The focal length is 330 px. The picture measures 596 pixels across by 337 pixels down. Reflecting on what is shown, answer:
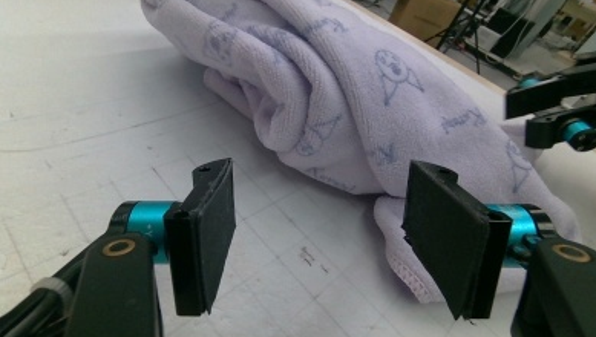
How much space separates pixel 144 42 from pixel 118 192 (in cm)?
14.6

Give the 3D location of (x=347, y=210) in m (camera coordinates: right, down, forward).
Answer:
(0.026, 0.023, 0.182)

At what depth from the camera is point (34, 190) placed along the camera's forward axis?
0.434 feet

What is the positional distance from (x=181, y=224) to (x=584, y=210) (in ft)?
1.057

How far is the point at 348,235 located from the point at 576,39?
4626 millimetres

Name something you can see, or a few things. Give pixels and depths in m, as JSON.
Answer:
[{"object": "towel", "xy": [347, 92], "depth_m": 0.157}]

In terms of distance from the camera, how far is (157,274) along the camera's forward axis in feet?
0.352

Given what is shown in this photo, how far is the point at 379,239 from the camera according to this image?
0.174m

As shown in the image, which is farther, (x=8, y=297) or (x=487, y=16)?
(x=487, y=16)

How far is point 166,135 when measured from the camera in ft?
0.589

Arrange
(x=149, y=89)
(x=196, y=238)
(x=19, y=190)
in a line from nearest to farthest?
(x=196, y=238), (x=19, y=190), (x=149, y=89)

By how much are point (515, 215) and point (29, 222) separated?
6.22 inches

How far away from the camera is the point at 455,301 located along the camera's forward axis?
0.249 ft

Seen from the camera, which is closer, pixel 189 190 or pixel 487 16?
pixel 189 190

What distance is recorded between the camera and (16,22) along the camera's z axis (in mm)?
210

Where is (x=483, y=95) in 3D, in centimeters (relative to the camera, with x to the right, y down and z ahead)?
(21.6, -8.5, 39.2)

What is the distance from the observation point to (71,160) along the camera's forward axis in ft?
0.488

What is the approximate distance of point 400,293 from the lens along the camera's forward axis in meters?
0.155
